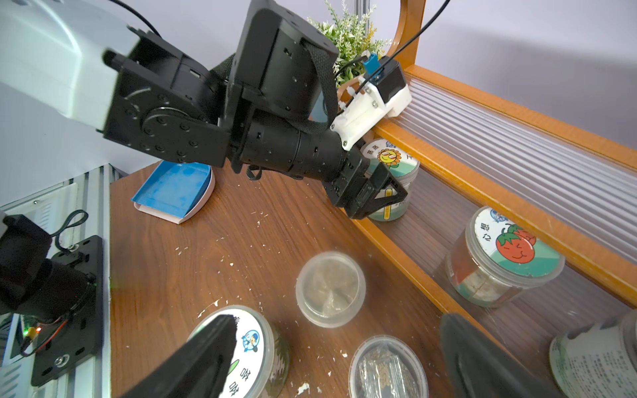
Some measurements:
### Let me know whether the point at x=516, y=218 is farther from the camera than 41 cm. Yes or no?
No

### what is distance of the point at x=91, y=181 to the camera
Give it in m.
0.495 m

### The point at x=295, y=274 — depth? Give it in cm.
33.8 cm

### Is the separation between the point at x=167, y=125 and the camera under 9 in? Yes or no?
Yes

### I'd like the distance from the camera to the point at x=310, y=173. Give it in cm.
24.4 cm

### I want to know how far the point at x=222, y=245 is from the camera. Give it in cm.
37.5 cm

